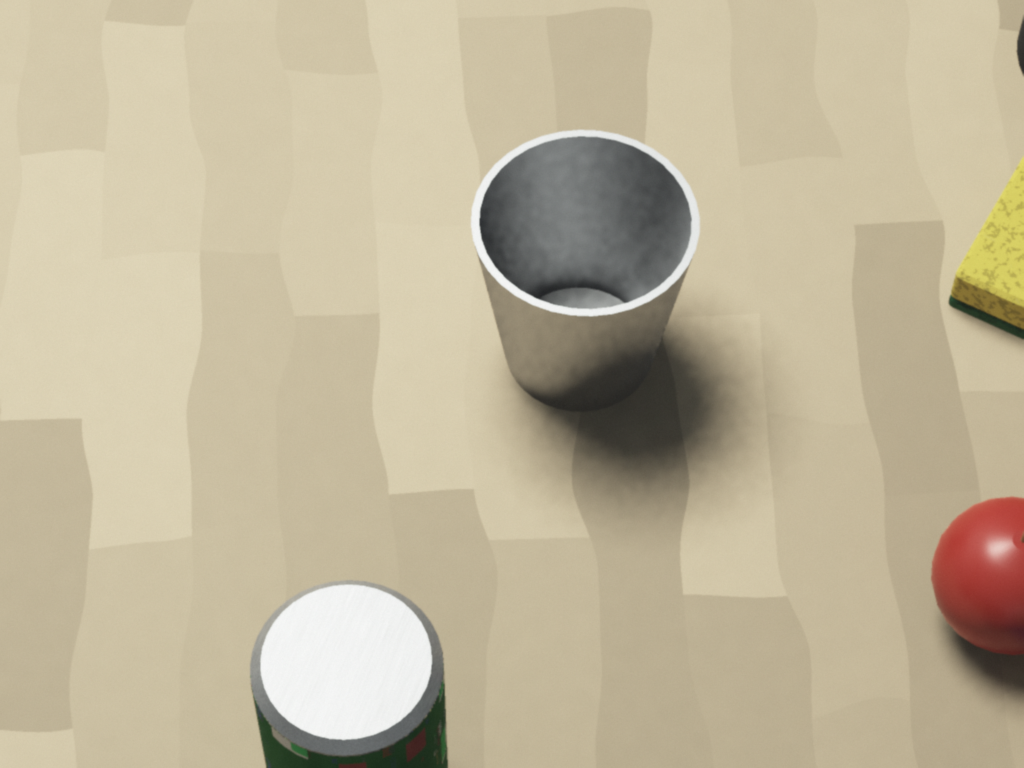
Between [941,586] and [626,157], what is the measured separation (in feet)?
0.694

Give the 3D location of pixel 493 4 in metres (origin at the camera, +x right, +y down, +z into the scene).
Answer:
(-0.009, -0.175, 1.190)

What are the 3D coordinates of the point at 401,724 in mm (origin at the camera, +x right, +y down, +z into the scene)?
(-37, 114, 865)

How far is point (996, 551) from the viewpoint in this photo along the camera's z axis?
97.6 centimetres

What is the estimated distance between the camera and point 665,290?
994 mm

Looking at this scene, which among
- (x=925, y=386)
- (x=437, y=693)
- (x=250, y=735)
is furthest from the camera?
(x=925, y=386)

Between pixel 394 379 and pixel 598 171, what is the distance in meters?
0.124

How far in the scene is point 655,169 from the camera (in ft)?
3.385

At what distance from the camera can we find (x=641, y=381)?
1076 mm

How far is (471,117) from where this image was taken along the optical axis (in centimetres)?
115.5

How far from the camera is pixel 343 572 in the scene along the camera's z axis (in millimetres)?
1032

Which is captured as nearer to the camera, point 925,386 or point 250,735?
point 250,735

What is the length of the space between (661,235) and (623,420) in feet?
0.262

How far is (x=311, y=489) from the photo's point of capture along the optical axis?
105.2cm

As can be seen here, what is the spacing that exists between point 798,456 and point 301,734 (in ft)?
0.942

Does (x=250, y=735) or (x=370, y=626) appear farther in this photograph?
(x=250, y=735)

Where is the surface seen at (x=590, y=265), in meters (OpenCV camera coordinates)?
(0.033, -0.050, 1.090)

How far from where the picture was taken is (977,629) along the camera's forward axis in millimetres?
984

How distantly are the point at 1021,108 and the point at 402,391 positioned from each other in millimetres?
313

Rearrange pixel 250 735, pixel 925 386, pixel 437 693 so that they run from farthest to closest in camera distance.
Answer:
pixel 925 386 → pixel 250 735 → pixel 437 693

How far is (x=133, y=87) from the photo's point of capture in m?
1.163

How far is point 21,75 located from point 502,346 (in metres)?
0.267

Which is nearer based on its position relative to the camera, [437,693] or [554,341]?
[437,693]
